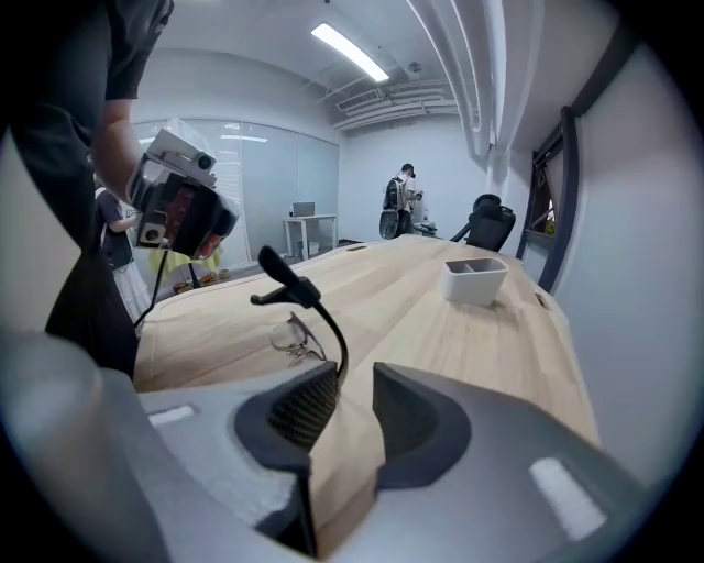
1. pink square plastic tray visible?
No
